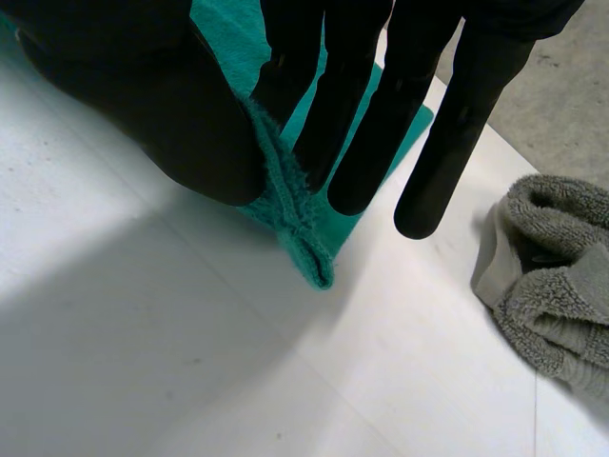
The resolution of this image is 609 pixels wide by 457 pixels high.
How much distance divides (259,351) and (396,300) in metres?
0.091

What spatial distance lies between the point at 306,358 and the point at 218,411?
0.139ft

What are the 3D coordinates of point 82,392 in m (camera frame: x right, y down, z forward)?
(-0.067, 0.051, 0.114)

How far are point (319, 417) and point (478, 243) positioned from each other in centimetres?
21.5

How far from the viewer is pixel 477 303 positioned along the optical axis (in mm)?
246

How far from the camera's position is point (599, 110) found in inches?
19.82

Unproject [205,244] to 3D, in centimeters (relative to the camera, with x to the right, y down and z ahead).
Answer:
(-4.1, 0.8, 16.0)

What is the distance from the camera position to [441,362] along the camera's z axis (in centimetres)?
19.5

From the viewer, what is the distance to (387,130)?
12.8 centimetres

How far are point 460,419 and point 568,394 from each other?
109mm

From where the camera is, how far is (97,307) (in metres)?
0.127

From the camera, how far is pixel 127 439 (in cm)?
11.3

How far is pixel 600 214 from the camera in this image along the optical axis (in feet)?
0.773

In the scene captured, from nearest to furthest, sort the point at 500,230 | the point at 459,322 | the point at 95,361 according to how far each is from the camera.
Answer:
the point at 95,361 < the point at 459,322 < the point at 500,230

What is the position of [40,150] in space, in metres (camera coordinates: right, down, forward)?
(-0.102, -0.029, 0.146)

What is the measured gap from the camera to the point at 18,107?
150 millimetres

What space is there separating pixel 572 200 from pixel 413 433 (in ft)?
0.624

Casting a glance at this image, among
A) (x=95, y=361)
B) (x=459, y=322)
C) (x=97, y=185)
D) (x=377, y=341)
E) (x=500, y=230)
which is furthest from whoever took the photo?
(x=500, y=230)

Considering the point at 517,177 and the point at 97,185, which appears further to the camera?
the point at 517,177

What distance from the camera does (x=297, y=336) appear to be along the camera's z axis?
160mm

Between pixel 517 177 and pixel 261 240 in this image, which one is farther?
pixel 517 177

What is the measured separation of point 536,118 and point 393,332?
50.7cm

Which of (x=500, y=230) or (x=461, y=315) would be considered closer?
(x=461, y=315)
